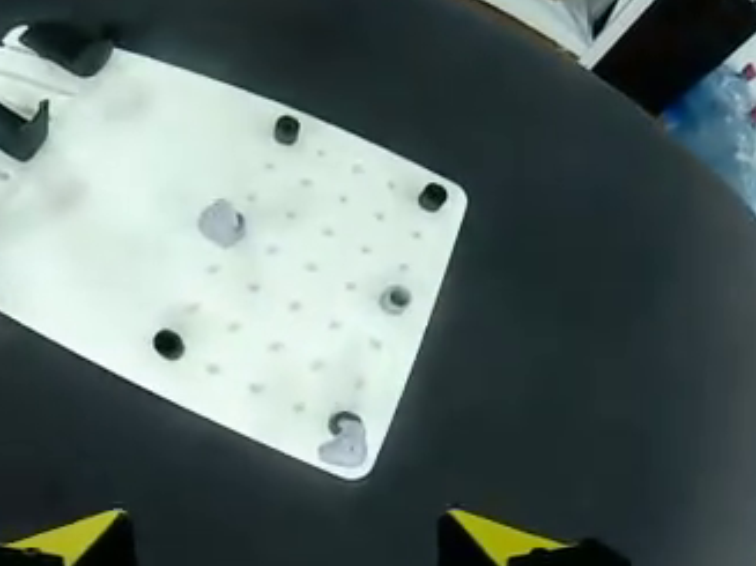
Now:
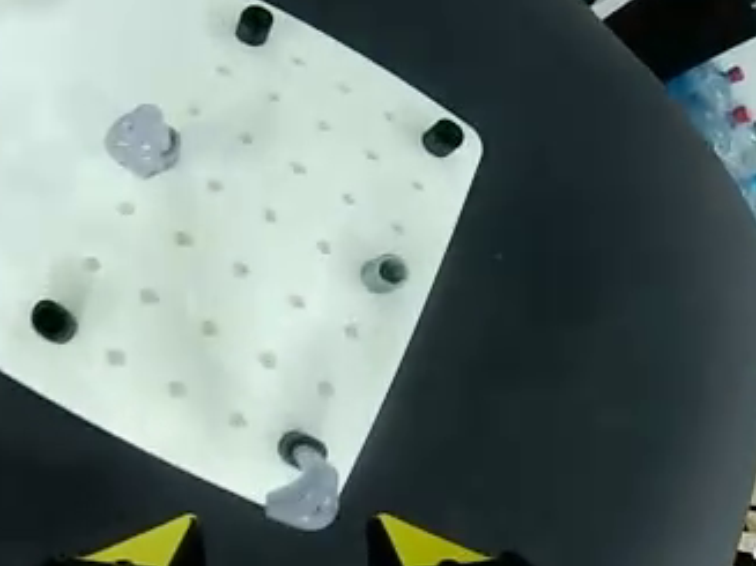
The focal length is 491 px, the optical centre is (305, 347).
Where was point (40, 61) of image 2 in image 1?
[136, 165]
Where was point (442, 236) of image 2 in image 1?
[438, 270]
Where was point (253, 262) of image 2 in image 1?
[302, 300]
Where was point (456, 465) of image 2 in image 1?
[466, 440]
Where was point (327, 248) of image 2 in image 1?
[353, 286]
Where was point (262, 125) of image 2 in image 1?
[300, 204]
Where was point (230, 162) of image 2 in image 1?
[280, 232]
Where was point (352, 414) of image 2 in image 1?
[380, 398]
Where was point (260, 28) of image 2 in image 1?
[291, 132]
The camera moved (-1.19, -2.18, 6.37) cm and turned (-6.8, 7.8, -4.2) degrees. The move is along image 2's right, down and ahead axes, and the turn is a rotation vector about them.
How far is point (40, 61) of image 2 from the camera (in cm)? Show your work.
In image 1: (136, 165)
Lens distortion: too large to triangulate
Estimated depth ≈ 12.7 cm
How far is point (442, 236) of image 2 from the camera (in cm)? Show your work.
In image 1: (438, 270)
Lens distortion: small
Without the rotation = (438, 270) rotated by (6.8, -7.8, 4.2) degrees = (378, 220)
Disparity in x = 378 - 442 = -64 px
Pixels from centre = 378 - 305 = 73 px
Depth = (focal length · move right - pixels from centre · move ahead) / disparity = (491 · (-1.19) - 73 · 6.37) / (-64) = (-584.29 - 465.01) / (-64) = -1049.3 / (-64) = 16.4 cm
